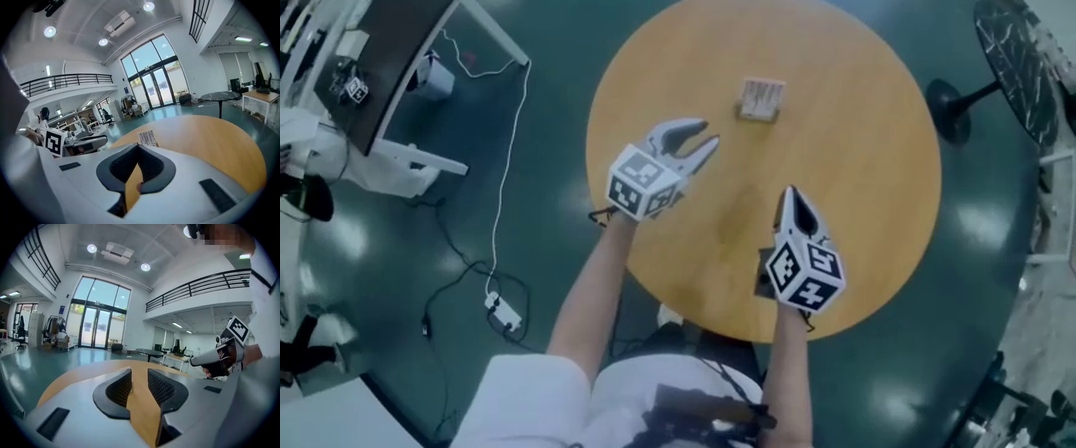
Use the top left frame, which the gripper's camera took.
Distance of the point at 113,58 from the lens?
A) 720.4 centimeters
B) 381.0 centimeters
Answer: B
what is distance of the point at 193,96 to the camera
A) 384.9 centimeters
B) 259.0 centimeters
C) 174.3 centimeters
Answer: B
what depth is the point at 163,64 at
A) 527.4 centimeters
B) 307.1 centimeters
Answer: B
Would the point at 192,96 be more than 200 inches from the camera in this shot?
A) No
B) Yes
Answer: A
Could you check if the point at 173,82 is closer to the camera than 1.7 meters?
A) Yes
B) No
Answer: B
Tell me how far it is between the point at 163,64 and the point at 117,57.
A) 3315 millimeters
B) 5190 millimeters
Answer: A
